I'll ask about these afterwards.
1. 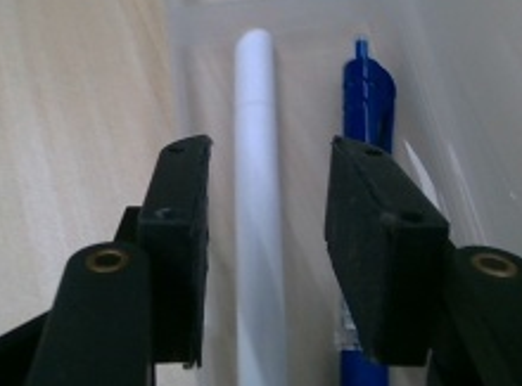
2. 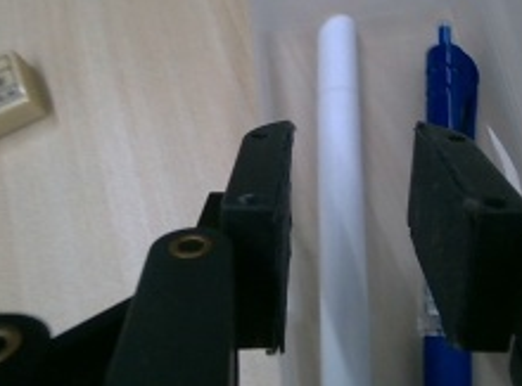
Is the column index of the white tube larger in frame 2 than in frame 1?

Yes

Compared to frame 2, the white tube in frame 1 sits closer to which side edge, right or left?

Left

